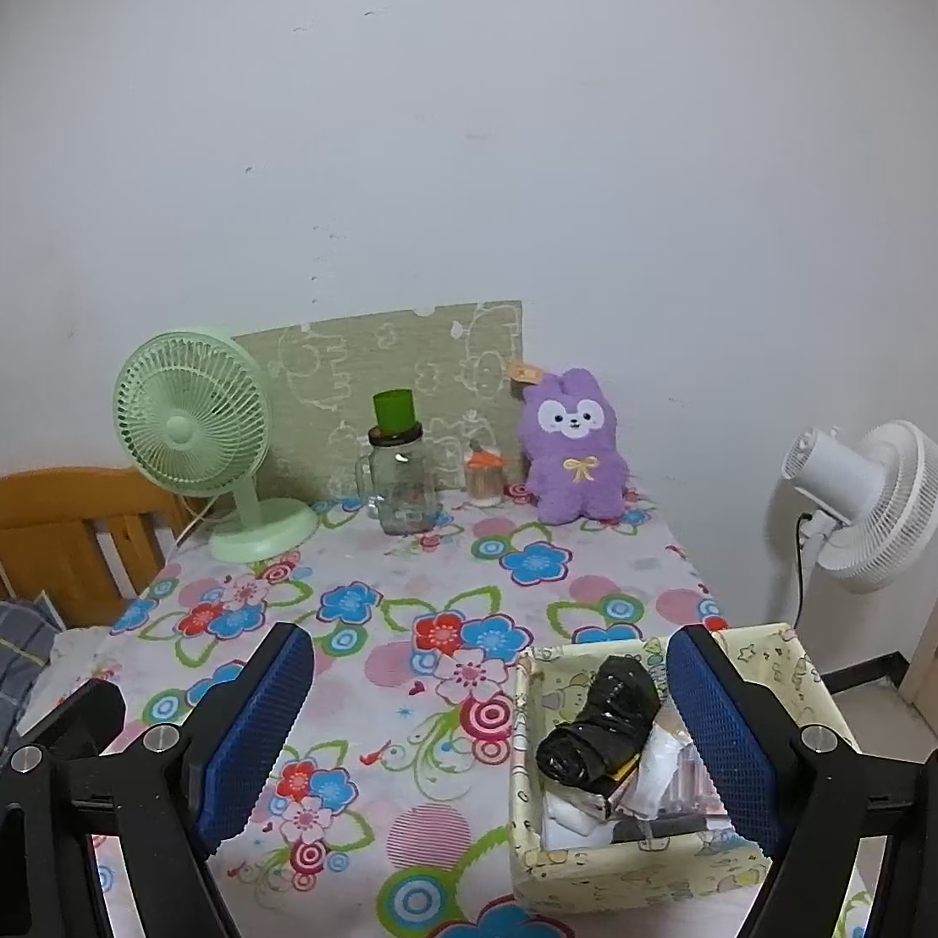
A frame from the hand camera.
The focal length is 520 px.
**If the goal is to get the white floor fan nearer the photo's vertical midline, should I tap its right or left side?**
Right.

**To centre the yellow printed fabric bin at [650, 872] in view, should the wrist camera pan right or left?**
Right.

**A horizontal scan of the image sees the purple plush bunny before the white floor fan. At which edge, left or right, does the scan finish?**
Right.

